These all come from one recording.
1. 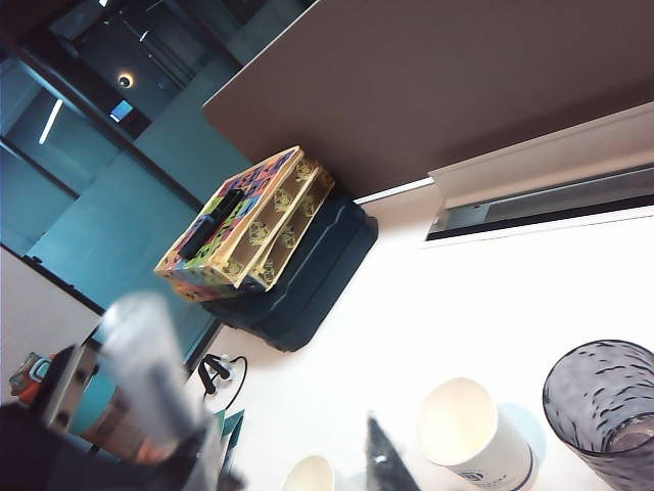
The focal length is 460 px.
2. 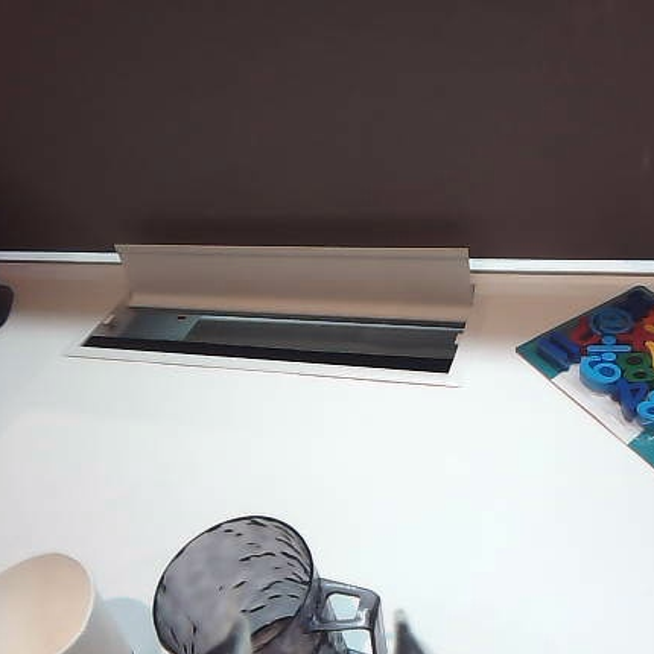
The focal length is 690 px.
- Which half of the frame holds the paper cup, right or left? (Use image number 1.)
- right
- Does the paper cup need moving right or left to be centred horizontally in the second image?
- right
